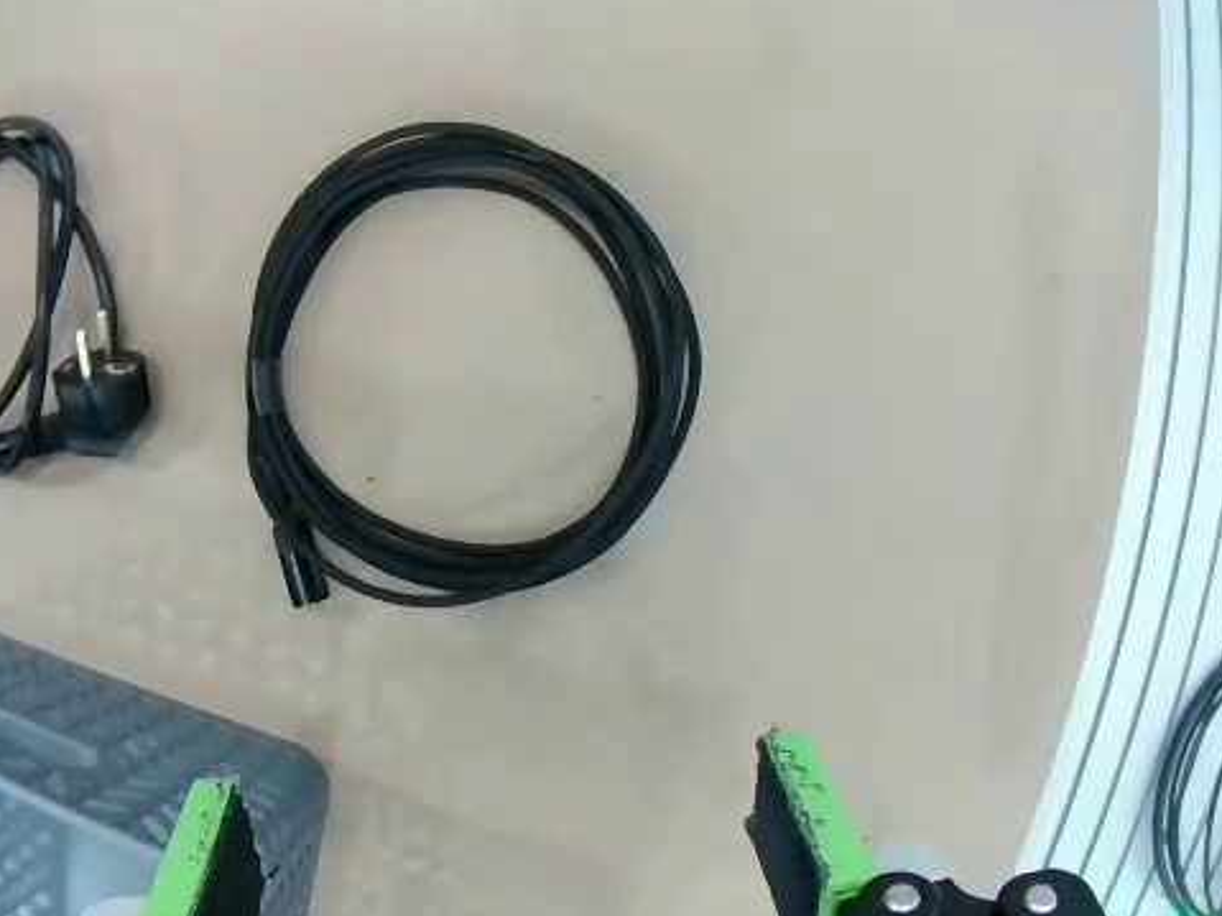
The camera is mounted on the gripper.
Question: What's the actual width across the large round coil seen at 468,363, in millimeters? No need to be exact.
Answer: The large round coil seen at 468,363: about 162 millimeters.

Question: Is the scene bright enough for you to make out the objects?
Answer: Yes, the scene is brightly and fairly evenly lit, so the objects are easy to make out.

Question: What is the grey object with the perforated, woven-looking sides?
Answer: It is a grey plastic basket.

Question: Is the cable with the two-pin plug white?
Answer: No, it's black.

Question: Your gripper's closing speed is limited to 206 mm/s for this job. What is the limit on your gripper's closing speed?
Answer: My gripper's closing speed is limited to 206 mm/s.

